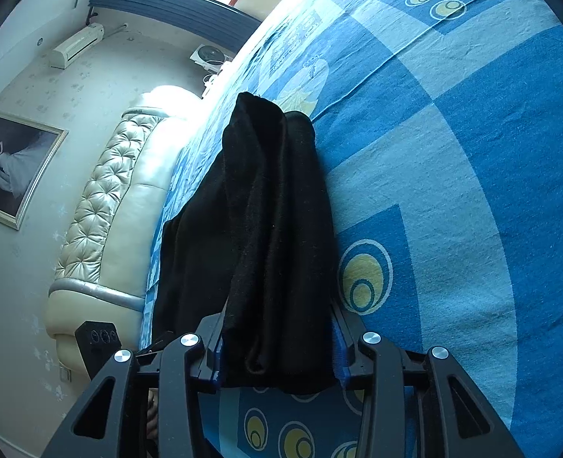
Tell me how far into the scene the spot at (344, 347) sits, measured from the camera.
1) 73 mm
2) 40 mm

1)

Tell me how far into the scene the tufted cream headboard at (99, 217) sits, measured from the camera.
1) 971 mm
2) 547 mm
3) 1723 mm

1)

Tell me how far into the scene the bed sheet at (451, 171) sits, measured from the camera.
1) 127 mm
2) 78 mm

2)

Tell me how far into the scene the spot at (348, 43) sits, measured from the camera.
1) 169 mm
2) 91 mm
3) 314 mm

1)

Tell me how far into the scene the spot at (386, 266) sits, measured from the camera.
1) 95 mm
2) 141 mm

1)

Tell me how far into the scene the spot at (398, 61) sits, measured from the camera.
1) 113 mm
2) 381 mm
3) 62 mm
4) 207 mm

1)

